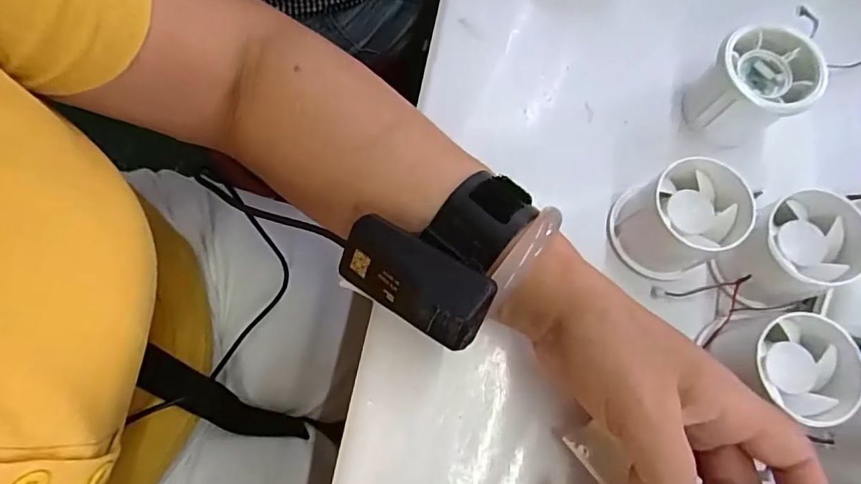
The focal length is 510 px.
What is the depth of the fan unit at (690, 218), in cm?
27.8
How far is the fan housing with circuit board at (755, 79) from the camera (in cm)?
30.2
